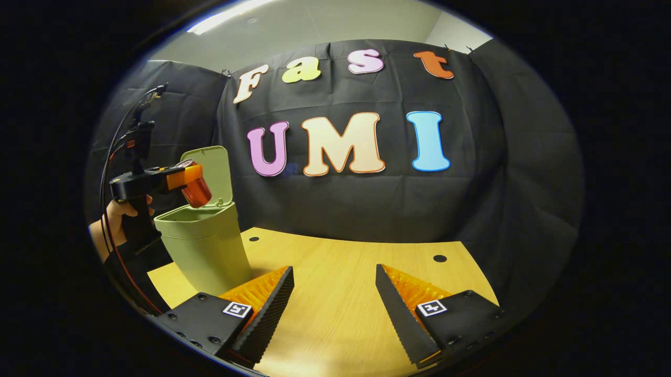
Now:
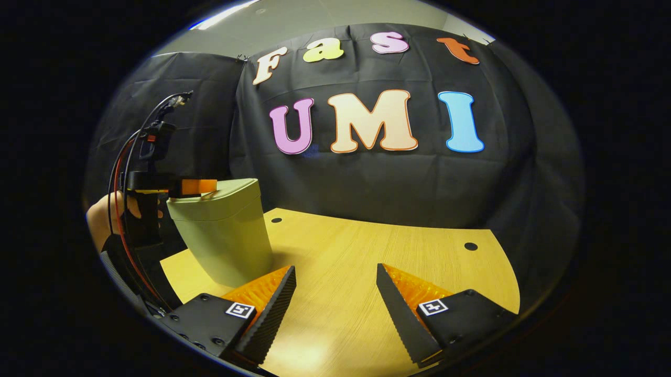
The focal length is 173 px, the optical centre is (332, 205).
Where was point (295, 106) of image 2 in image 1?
[272, 128]
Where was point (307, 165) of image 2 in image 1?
[282, 187]
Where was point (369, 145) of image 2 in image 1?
[339, 169]
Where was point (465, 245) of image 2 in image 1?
[434, 257]
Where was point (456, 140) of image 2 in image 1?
[422, 160]
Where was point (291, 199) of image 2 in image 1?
[266, 219]
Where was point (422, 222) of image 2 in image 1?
[392, 238]
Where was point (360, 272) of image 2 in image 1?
[333, 285]
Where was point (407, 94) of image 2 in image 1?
[376, 116]
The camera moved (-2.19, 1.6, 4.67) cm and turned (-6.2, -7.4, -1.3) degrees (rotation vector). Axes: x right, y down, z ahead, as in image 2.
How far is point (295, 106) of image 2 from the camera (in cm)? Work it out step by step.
In image 1: (272, 128)
Lens distortion: too large to triangulate
Depth by eye ≈ 69.4 cm
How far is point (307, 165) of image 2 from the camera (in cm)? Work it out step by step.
In image 1: (282, 187)
Lens distortion: too large to triangulate
Depth by eye ≈ 78.2 cm
